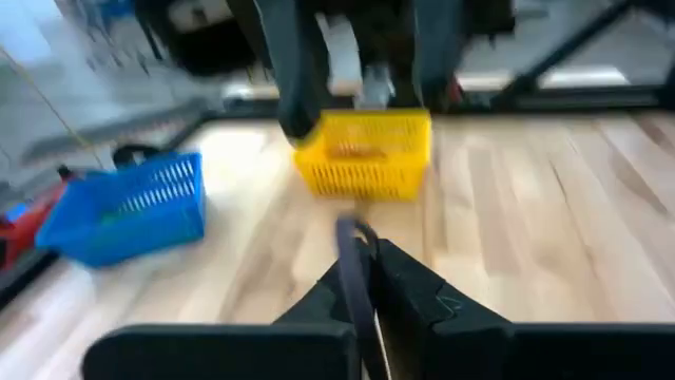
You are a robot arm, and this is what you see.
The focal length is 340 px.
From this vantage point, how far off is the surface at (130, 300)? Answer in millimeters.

320

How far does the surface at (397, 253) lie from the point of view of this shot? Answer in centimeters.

9.2

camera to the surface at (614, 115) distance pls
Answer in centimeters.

47.7

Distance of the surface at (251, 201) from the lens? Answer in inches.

16.6

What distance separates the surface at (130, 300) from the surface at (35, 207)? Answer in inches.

55.5

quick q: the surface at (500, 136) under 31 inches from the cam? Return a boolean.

true

